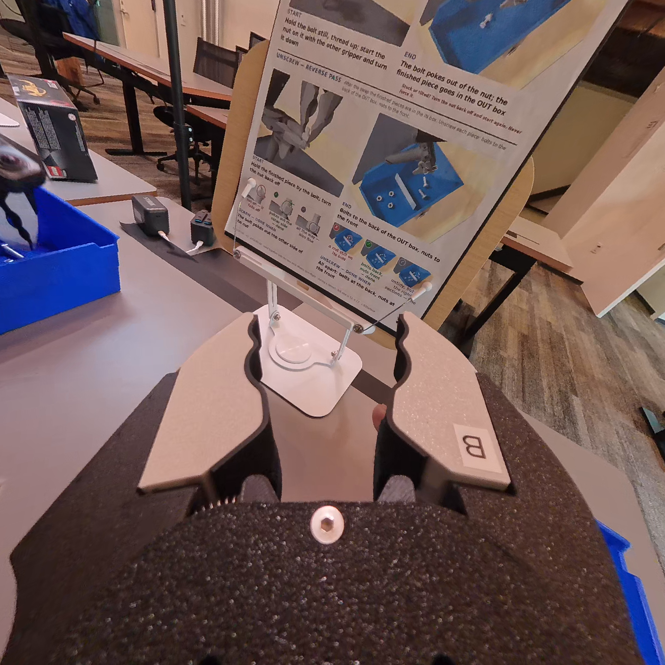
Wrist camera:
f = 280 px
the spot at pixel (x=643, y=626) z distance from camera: 24.6 cm
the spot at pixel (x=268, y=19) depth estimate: 398.3 cm
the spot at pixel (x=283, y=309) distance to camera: 55.7 cm
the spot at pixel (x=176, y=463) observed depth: 6.3 cm
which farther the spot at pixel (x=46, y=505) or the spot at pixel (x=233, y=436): the spot at pixel (x=46, y=505)
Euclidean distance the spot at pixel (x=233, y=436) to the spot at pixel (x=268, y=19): 602.9 cm
